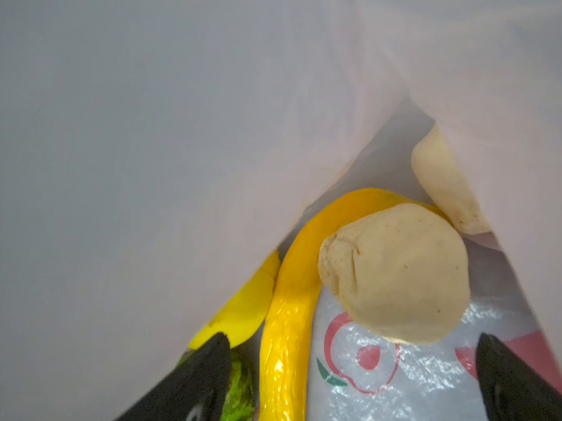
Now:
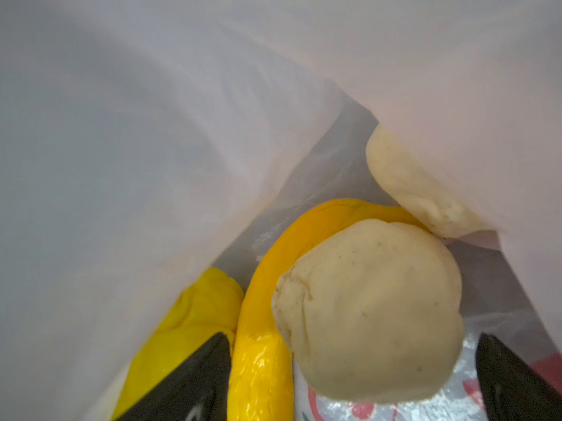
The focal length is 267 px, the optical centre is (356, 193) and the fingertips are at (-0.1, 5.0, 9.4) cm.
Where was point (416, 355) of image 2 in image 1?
[438, 300]
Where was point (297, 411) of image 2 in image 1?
[312, 357]
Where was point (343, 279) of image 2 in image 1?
[389, 241]
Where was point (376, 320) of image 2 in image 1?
[413, 271]
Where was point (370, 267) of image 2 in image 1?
[411, 235]
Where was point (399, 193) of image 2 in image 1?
[439, 193]
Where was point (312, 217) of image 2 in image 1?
[352, 199]
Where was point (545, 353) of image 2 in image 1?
[525, 330]
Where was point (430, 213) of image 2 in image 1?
[462, 211]
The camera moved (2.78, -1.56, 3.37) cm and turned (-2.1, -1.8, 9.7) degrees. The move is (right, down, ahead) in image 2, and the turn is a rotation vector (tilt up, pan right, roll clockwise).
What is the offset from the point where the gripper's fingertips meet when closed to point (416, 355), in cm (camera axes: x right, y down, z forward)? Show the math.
In image 1: (438, 300)
Lens distortion: small
Corrected for the turn = (438, 300) rotated by (2.1, 1.8, -9.7) degrees = (462, 274)
Disparity in y = 274 − 355 = -81 px
Pixels from centre = 274 − 193 = 81 px
Depth = (focal length × move down − pixels from centre × move ahead) ÷ disparity = (267 × (-1.56) − 81 × 3.37) ÷ (-81) = (-416.52 − 272.97) ÷ (-81) = -689.49 ÷ (-81) = 8.5 cm
Right of the camera ≈ 1.9 cm
Down from the camera ≈ 4.9 cm
From the fingertips = (right, down, depth) − fingertips = (1.9, 4.9, 8.5) − (-0.1, 5.0, 9.4) = (2.0, -0.1, -0.9) cm
Between the fingers? maybe
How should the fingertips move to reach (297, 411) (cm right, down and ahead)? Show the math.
In image 1: (312, 357)
Lens distortion: small
Corrected for the turn = (312, 357) rotated by (2.1, 1.8, -9.7) degrees = (348, 348)
Disparity in y = 348 − 411 = -63 px
Pixels from centre = 348 − 193 = 155 px
Depth = (focal length × move down − pixels from centre × move ahead) ÷ disparity = (267 × (-1.56) − 155 × 3.37) ÷ (-63) = (-416.52 − 522.35) ÷ (-63) = -938.87 ÷ (-63) = 14.9 cm
Right of the camera ≈ -3.3 cm
Down from the camera ≈ 11.5 cm
From the fingertips = (right, down, depth) − fingertips = (-3.3, 11.5, 14.9) − (-0.1, 5.0, 9.4) = (-3.2, 6.5, 5.5) cm
Between the fingers? no
